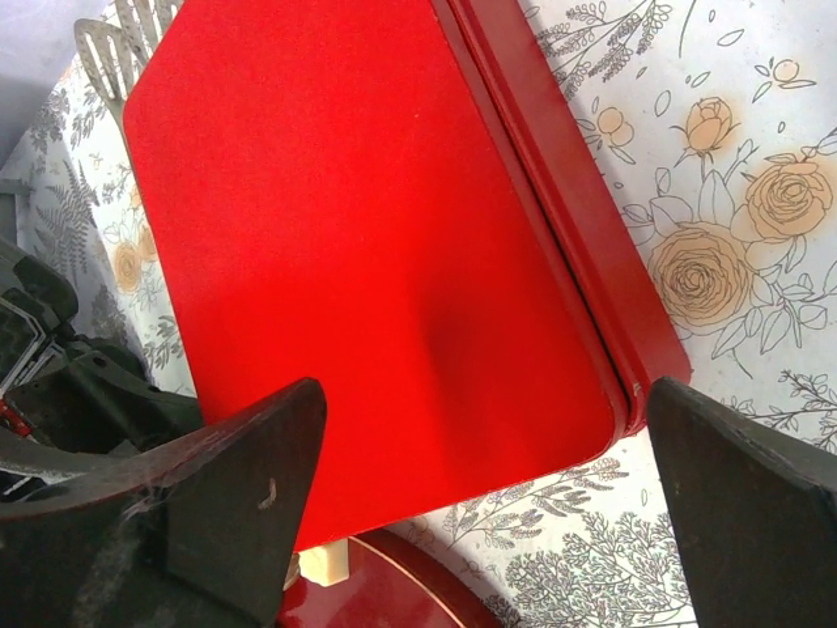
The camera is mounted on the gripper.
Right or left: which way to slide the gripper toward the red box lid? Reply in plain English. In this image, the red box lid sits on the gripper's left.
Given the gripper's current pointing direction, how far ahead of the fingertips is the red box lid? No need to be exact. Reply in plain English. The approach-axis offset between the TCP and the red box lid is 6 centimetres.
